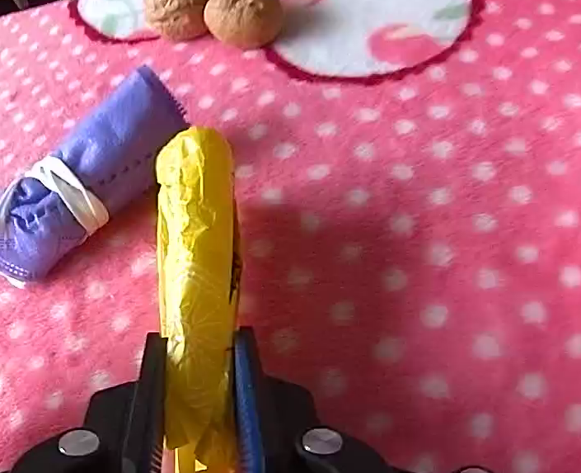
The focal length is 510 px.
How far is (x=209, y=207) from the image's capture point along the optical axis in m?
0.13

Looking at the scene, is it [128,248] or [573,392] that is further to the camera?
[128,248]

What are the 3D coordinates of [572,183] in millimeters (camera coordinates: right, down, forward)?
(95, -16, 151)

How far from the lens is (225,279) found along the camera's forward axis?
12.4cm

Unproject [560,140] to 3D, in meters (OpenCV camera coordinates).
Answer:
(0.098, -0.032, 0.162)

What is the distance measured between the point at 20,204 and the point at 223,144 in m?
0.08

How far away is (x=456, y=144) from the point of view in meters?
0.17

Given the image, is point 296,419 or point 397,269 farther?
point 397,269

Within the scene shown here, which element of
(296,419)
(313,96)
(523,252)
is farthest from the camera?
(313,96)

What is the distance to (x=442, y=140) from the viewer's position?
0.575ft

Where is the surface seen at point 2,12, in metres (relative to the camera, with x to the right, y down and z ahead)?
(-1.089, -0.877, 1.605)

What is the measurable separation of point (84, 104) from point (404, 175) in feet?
0.52

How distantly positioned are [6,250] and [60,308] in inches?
1.19

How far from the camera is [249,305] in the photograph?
0.15 m

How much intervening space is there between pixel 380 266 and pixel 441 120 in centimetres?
6.5

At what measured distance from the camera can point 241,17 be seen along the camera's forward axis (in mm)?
211

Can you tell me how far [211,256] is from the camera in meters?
0.12

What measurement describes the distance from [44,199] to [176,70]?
99mm

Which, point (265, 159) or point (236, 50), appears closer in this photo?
point (265, 159)

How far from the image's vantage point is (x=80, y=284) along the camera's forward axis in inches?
6.71

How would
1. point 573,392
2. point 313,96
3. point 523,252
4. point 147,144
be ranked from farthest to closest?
point 313,96, point 147,144, point 523,252, point 573,392

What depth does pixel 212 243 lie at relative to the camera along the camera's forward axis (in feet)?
0.42

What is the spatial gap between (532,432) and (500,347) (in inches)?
1.02
